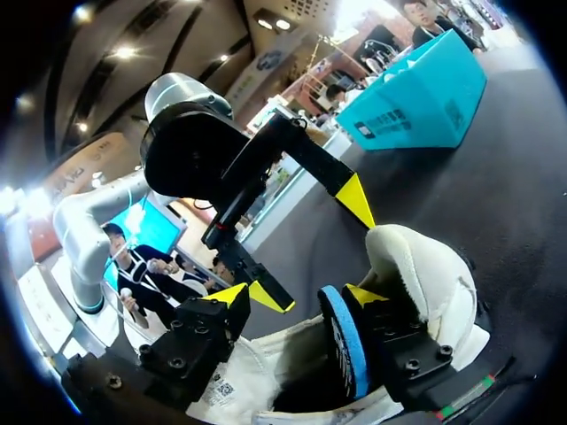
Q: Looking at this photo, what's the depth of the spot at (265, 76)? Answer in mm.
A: ~5000 millimetres
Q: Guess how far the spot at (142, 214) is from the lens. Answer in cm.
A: ~110.1 centimetres
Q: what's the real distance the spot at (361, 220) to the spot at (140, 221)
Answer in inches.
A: ~64.0 inches
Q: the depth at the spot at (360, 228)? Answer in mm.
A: ~304 millimetres
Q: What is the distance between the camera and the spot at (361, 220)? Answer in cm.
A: ~11.3 centimetres
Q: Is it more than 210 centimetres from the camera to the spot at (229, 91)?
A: yes
